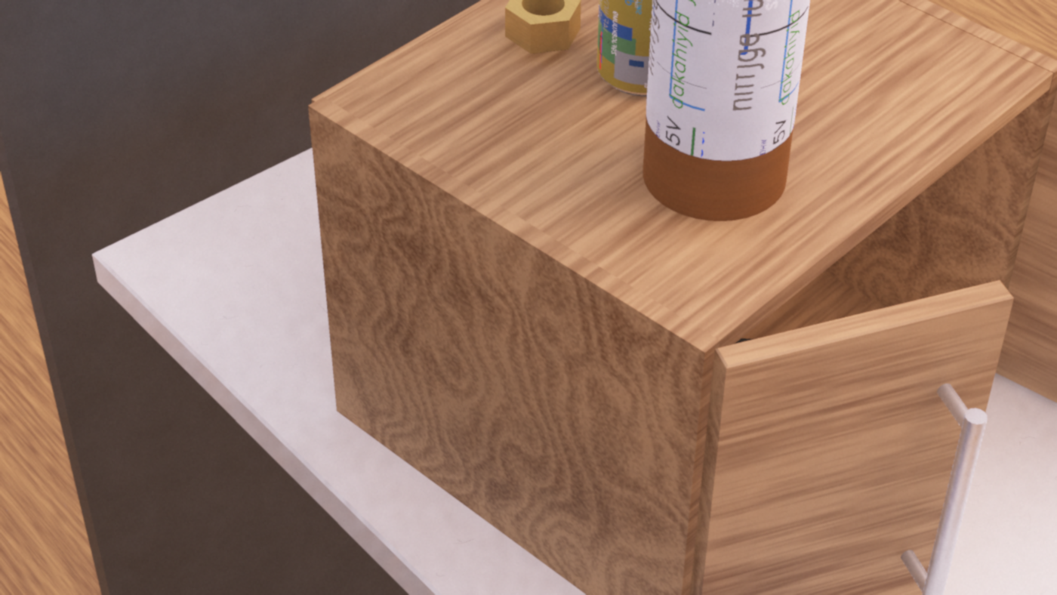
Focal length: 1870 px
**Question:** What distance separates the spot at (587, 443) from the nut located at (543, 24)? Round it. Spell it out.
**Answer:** Twenty-four centimetres.

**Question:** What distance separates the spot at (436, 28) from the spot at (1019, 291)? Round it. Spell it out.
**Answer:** Forty centimetres.

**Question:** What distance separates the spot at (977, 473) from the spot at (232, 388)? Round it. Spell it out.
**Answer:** Forty-eight centimetres.

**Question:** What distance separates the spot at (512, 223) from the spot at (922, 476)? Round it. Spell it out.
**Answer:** Twenty-six centimetres.

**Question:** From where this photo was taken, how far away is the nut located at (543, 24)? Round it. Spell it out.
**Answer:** One hundred six centimetres.

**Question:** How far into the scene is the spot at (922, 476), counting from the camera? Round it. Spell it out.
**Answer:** Ninety-nine centimetres.

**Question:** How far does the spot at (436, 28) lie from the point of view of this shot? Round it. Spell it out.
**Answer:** One hundred nine centimetres.

